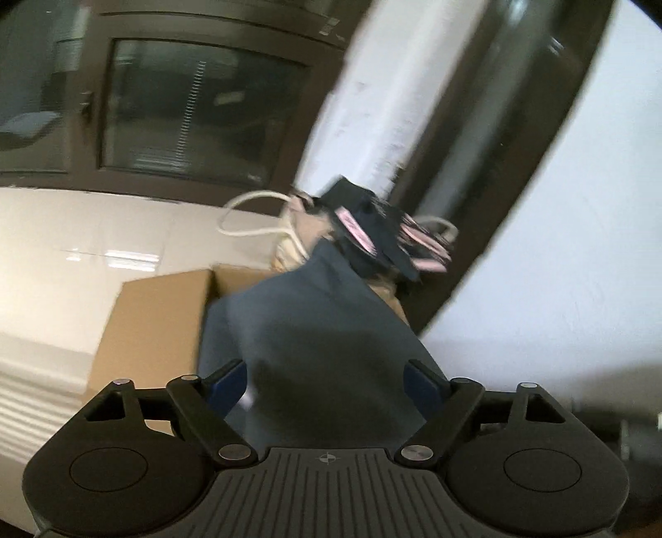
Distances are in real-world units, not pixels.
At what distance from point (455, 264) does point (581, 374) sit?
0.267m

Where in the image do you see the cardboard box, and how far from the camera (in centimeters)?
[161,323], 29.3 centimeters

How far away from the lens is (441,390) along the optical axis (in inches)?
3.83

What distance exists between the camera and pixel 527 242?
344mm

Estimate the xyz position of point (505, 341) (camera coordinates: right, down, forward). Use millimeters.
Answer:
(226, 78, 355)

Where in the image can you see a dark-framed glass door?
(186, 112)

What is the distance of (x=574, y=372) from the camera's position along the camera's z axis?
0.254 m

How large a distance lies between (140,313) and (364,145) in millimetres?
683

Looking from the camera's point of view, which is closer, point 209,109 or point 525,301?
point 525,301

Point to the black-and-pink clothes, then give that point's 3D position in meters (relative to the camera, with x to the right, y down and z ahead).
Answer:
(372, 232), at (0.053, -0.064, 0.401)

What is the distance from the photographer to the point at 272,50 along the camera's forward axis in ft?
2.240

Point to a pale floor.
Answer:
(83, 232)

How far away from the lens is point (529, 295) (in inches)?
13.04

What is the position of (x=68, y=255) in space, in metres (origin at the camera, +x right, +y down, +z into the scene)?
(-0.646, -0.062, 0.547)

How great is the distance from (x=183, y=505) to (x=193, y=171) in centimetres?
99.7

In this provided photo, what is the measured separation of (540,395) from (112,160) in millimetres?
1181

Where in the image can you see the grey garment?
[323,331]

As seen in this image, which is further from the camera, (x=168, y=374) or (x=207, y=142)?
(x=207, y=142)

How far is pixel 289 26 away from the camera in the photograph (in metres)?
0.640

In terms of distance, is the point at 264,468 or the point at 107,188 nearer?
the point at 264,468

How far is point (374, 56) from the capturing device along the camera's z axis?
2.171ft

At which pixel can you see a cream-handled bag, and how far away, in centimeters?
(290, 244), 52.7 centimeters

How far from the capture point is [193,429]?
6.6 cm
